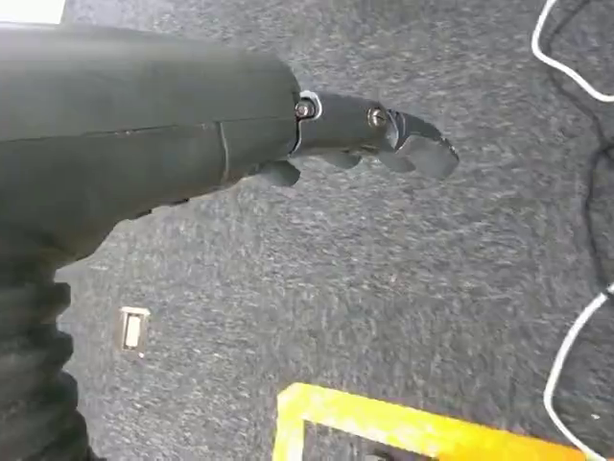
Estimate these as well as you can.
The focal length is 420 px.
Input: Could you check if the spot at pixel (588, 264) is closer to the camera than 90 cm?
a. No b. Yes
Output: b
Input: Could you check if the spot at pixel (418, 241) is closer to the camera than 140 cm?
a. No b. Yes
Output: b
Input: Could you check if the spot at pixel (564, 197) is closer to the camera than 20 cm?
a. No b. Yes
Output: a
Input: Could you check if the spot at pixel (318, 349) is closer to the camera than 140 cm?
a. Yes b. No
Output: a
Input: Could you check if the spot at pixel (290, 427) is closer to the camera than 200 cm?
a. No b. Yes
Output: b
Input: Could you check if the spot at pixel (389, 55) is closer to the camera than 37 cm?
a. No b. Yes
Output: a
